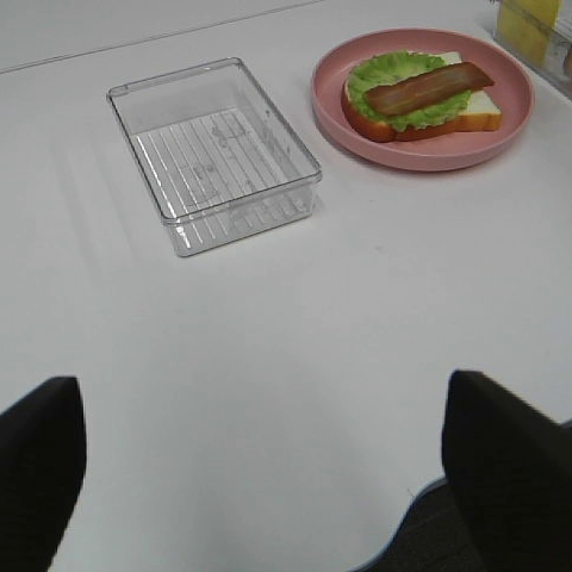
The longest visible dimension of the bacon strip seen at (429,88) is 0.117 meters.
